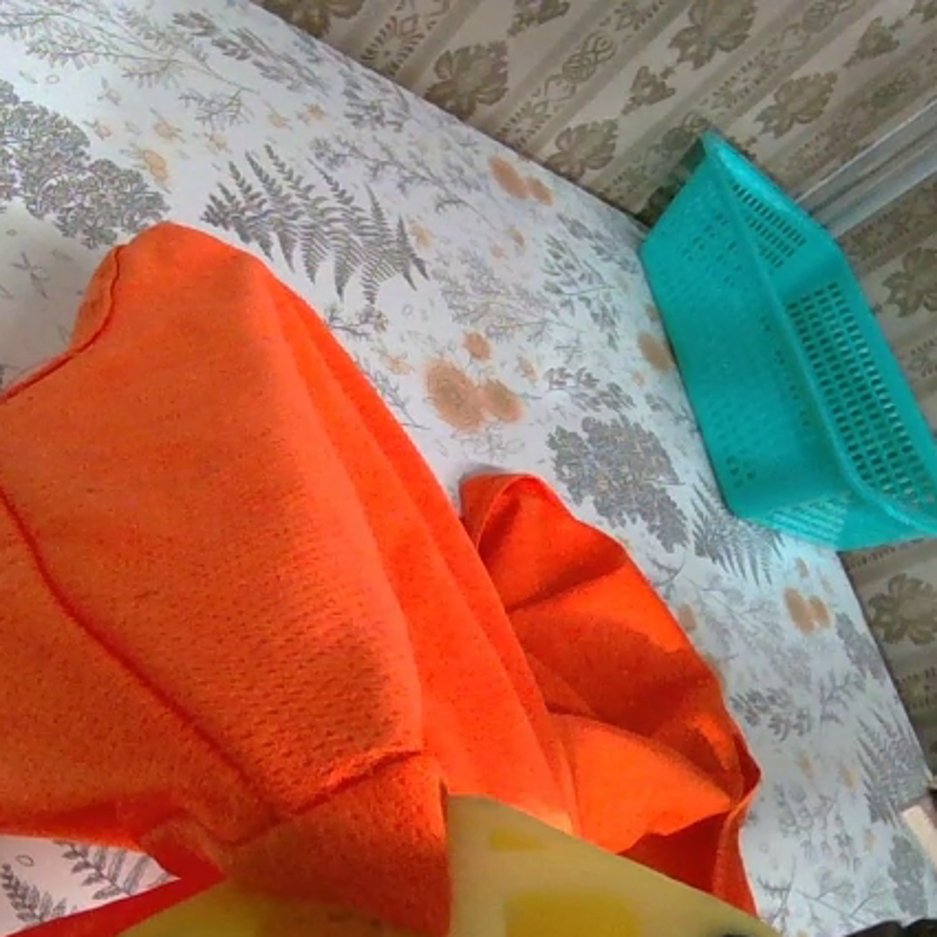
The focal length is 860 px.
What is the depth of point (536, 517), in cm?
43.7
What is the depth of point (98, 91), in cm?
40.1
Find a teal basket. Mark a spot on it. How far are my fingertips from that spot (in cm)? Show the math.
Where the fingertips would meet: pixel (445, 844), depth ≈ 9.4 cm
Teal basket: pixel (821, 446), depth ≈ 58.8 cm
Forward = object depth - fingertip depth = 58.8 - 9.4 = 49.4 cm
Right of the fingertips ≈ 26.8 cm
Down from the fingertips ≈ -9.2 cm
Distance = √(forward² + right² + down²) = √(49.4² + 26.8² + (-9.2)²) = 56.9 cm
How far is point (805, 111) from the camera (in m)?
0.755
